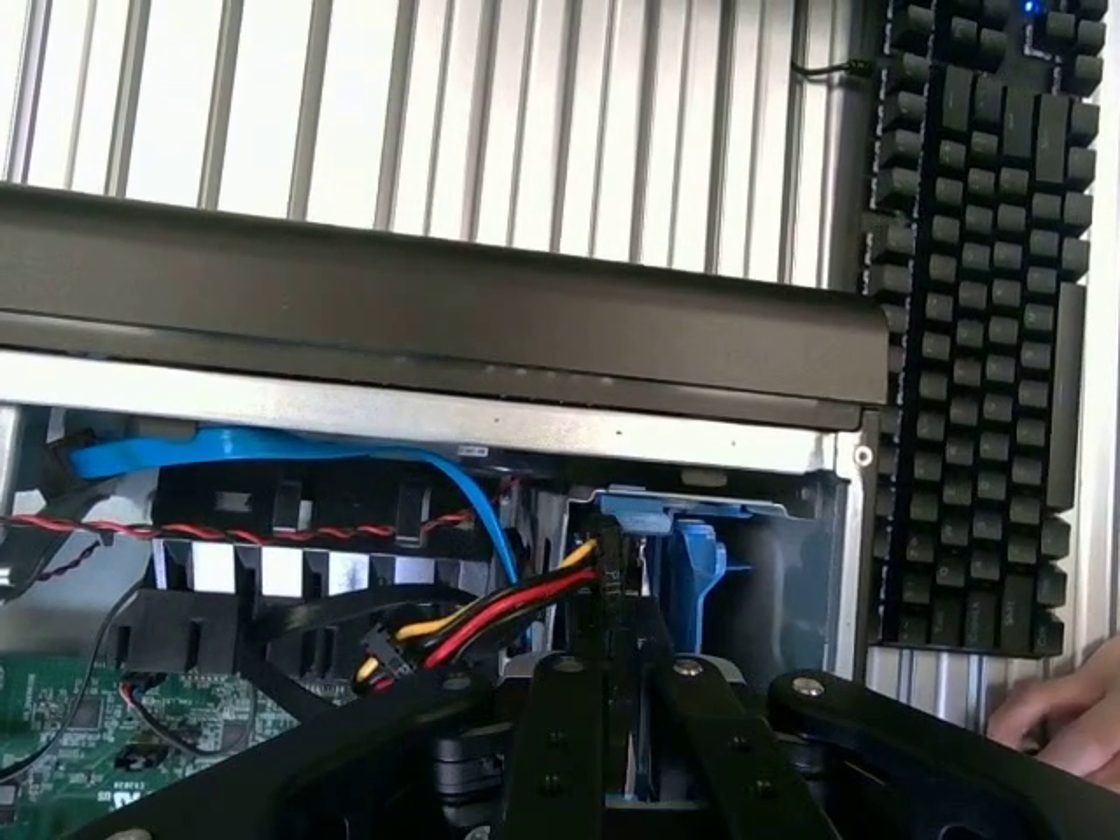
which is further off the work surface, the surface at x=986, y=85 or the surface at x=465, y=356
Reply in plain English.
The surface at x=465, y=356 is higher.
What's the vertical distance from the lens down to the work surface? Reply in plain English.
The camera is at 33.1 cm.
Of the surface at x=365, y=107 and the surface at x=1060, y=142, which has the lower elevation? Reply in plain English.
The surface at x=365, y=107 is lower.
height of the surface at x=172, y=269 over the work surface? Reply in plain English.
Its height is 17.7 cm.
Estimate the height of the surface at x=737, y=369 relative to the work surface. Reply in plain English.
It's 17.6 cm up.
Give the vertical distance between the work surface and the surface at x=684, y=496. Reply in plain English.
It's 16.1 cm up.
